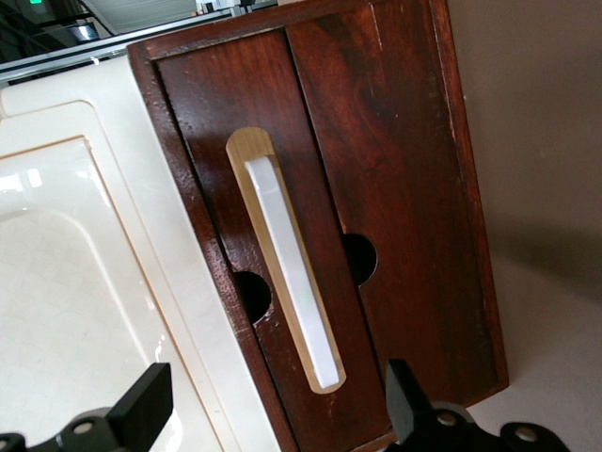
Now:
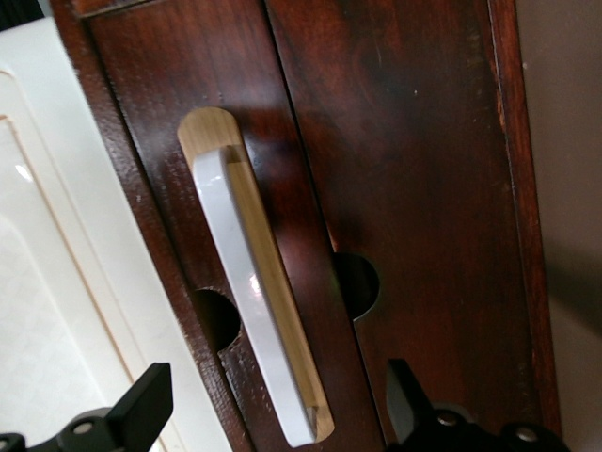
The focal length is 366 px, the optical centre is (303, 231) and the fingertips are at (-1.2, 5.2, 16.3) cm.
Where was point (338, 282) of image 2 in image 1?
[346, 258]
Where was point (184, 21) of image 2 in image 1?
[231, 63]
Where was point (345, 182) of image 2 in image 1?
[350, 180]
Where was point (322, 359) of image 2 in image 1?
[335, 321]
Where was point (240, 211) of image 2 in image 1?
[286, 203]
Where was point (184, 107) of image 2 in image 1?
[230, 127]
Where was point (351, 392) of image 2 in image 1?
[357, 346]
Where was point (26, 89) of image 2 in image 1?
[103, 114]
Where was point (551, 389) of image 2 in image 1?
[497, 328]
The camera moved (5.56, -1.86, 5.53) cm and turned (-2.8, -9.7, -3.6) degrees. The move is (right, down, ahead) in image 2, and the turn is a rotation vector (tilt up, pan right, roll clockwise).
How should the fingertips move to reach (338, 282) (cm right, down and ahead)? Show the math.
In image 1: (346, 258)
Lens distortion: small
With the camera's turn undone = (346, 258) rotated by (2.8, 9.7, 3.6) degrees = (409, 245)
Parallax in x = 409 - 338 = 71 px
Pixels from centre = 409 - 303 = 106 px
Depth = (focal length × move right - pixels from centre × move ahead) / parallax = (366 × 5.56 - 106 × 5.53) / 71 = (2034.96 - 586.18) / 71 = 1448.78 / 71 = 20.4 cm
Right of the camera = (x - centre x) × depth / focal length = (338 - 303) × 20.4 / 366 = 2.0 cm
Down from the camera = (y - centre y) × depth / focal length = (282 - 231) × 20.4 / 366 = 2.8 cm
Offset = (right, down, depth) - fingertips = (2.0, 2.8, 20.4) - (-1.2, 5.2, 16.3) = (3.2, -2.4, 4.1) cm
Between the fingers? no
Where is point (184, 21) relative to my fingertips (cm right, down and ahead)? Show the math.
In image 1: (231, 63)
Lens distortion: small
With the camera's turn undone = (231, 63) rotated by (2.8, 9.7, 3.6) degrees = (304, 41)
Parallax in x = 304 - 184 = 120 px
Pixels from centre = 304 - 303 = 1 px
Depth = (focal length × move right - pixels from centre × move ahead) / parallax = (366 × 5.56 - 1 × 5.53) / 120 = (2034.96 - 5.53) / 120 = 2029.43 / 120 = 16.9 cm
Right of the camera = (x - centre x) × depth / focal length = (184 - 303) × 16.9 / 366 = -5.5 cm
Down from the camera = (y - centre y) × depth / focal length = (21 - 231) × 16.9 / 366 = -9.7 cm
Offset = (right, down, depth) - fingertips = (-5.5, -9.7, 16.9) - (-1.2, 5.2, 16.3) = (-4.3, -14.9, 0.6) cm
Between the fingers? no
